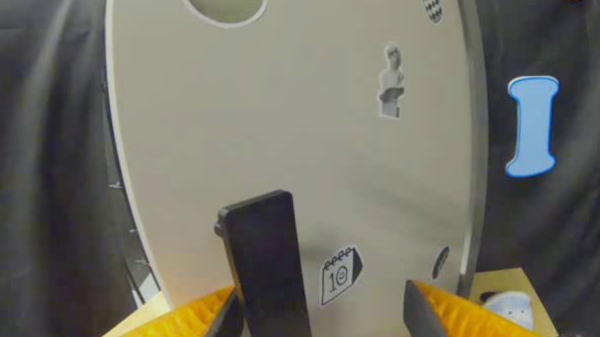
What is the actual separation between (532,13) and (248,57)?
979 mm

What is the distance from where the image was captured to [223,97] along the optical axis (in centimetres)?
14.4

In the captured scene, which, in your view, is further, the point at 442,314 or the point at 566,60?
the point at 566,60

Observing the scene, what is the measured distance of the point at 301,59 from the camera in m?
0.174

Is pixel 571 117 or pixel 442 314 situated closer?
pixel 442 314

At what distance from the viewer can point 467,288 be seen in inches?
17.96

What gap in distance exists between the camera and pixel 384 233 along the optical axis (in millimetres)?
255

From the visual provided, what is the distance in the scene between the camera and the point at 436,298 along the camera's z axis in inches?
4.88

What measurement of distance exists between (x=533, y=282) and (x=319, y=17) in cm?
136.8

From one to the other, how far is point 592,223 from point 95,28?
1.946 m

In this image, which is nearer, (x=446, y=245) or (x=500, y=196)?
(x=446, y=245)

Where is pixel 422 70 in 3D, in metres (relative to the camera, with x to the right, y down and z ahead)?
(0.111, -0.103, 0.274)

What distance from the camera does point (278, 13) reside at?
159 millimetres

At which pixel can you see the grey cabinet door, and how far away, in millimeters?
(276,89), 165 millimeters

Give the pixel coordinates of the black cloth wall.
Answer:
[6,139]

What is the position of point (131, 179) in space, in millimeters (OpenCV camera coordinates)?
(-67, 5, 120)

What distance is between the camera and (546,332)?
590 millimetres

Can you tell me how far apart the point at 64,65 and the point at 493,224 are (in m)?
1.548

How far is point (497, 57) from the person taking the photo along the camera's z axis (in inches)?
30.00
